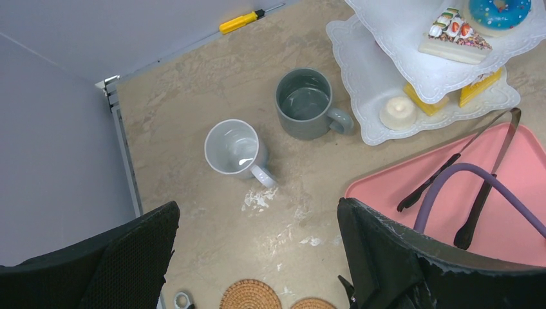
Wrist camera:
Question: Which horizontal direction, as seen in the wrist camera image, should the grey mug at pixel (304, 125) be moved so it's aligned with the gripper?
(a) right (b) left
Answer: b

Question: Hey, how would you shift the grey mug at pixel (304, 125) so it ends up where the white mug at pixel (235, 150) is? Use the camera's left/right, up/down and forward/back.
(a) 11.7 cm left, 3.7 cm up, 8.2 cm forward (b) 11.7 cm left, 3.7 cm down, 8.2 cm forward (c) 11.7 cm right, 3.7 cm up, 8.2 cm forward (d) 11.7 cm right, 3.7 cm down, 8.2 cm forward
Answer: b

